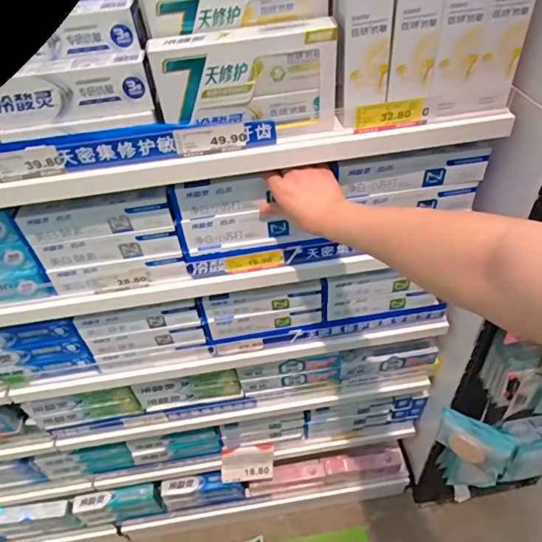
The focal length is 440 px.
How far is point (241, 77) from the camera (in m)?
0.543
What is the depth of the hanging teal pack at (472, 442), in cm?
89.0
